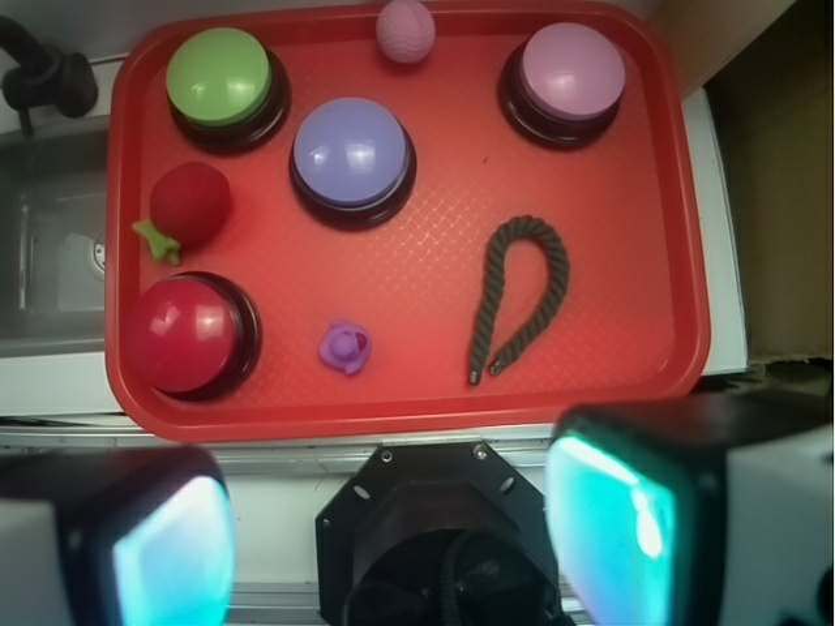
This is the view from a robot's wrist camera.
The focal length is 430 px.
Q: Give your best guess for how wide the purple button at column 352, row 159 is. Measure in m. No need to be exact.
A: 0.07 m.
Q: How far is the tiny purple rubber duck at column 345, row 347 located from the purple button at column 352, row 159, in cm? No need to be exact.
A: 12 cm.
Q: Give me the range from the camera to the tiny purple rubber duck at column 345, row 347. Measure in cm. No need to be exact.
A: 27 cm.
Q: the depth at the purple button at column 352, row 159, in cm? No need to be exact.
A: 26 cm.
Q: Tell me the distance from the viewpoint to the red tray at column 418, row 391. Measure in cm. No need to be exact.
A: 29 cm.
